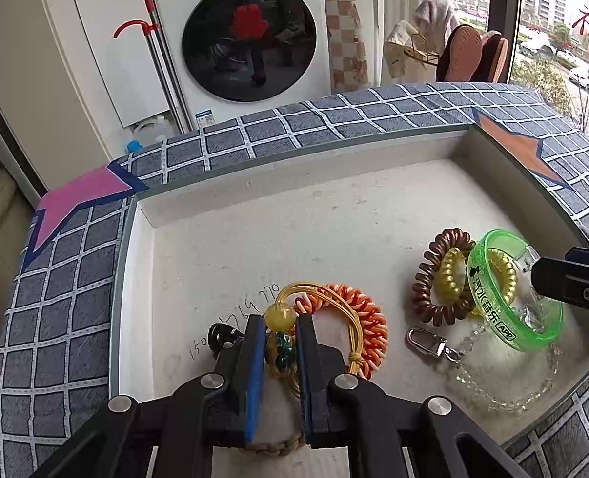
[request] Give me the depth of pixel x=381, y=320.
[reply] 14.6 cm
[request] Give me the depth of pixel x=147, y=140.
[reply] 101.5 cm
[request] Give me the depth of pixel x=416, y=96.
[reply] 33.0 cm
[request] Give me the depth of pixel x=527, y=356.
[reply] 12.6 cm
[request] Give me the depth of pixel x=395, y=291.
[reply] 16.5 cm
